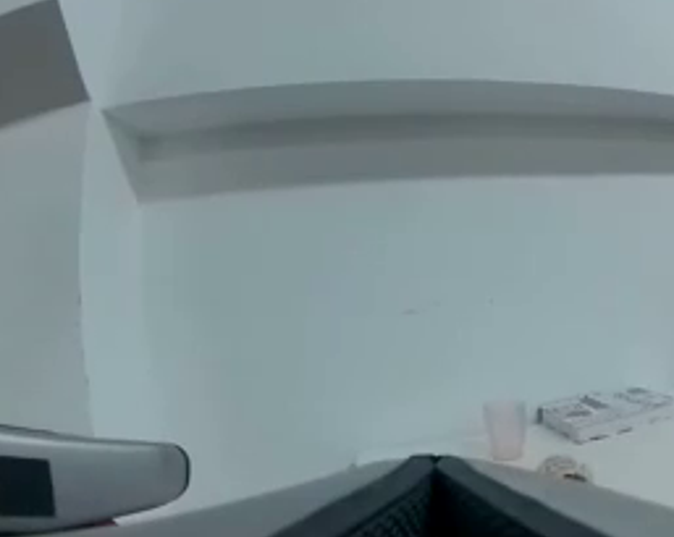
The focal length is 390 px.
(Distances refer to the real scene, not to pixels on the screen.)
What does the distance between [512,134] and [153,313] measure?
0.916 metres

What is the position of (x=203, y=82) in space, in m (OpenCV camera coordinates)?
(-0.267, -0.351, 0.729)

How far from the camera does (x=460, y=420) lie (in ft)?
2.595

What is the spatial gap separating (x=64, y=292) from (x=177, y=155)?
0.386 metres

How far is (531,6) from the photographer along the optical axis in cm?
71.3

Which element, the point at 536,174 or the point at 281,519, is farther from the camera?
the point at 536,174

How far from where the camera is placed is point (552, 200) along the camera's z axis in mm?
829

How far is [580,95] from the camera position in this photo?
0.732m

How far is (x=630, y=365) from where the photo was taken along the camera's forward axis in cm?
77.4

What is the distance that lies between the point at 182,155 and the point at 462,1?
0.707m

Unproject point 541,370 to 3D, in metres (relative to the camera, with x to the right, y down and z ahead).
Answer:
(0.451, 0.236, 0.791)

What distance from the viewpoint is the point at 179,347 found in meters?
0.852

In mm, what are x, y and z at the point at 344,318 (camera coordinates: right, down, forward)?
(15, 104, 833)

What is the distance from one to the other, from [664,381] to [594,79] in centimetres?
77.2

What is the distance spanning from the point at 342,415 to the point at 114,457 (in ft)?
2.391

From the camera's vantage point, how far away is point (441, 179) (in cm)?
85.1

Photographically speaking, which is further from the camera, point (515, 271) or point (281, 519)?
point (515, 271)

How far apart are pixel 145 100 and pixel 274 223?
1.174 ft

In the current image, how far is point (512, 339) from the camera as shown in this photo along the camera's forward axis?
80.3 centimetres

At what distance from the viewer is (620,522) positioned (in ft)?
0.175

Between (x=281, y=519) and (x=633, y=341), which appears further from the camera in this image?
(x=633, y=341)
